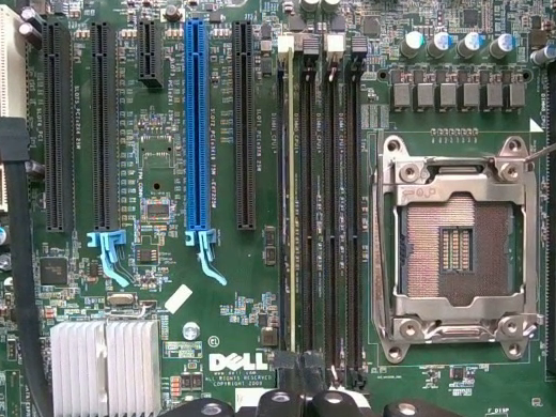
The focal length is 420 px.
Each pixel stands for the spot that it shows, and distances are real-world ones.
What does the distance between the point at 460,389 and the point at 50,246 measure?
7.81 inches

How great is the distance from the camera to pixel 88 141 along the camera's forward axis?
7.40 inches

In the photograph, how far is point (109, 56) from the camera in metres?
0.185

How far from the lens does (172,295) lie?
188 millimetres

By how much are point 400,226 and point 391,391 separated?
0.076m

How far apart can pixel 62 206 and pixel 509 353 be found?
8.33 inches

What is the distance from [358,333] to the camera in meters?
0.187

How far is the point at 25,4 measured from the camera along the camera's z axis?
18.7 centimetres

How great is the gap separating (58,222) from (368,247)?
0.135 meters

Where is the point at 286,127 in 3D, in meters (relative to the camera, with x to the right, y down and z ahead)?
(0.004, -0.036, 0.189)

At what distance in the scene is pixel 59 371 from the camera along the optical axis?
0.178 meters

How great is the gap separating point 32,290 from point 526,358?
22.6 cm

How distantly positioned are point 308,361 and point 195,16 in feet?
0.505

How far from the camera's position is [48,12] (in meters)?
0.188

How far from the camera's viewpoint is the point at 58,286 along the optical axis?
187mm

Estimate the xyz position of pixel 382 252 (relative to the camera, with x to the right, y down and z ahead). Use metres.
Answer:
(0.046, 0.020, 0.186)

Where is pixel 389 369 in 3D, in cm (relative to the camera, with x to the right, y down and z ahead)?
(5.1, 7.4, 19.0)

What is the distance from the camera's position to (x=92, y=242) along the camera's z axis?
6.80 inches
